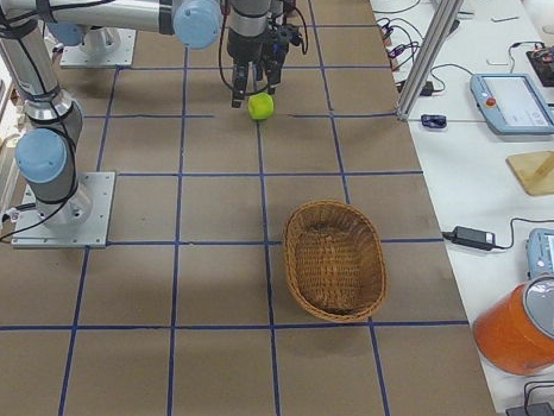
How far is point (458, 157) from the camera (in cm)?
143.7
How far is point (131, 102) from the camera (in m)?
1.457
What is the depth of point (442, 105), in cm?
155.7
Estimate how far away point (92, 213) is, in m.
1.213
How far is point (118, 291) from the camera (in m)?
1.116
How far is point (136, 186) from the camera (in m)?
1.282
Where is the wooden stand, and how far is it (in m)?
(545, 171), 1.362 m
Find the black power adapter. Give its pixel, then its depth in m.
(459, 234), 1.261 m
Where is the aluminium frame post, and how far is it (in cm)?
(442, 24), 113.3 cm
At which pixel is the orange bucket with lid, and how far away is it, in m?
(539, 323), 0.919 m
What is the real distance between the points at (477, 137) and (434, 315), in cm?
76.2
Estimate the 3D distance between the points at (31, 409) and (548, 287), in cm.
117.6
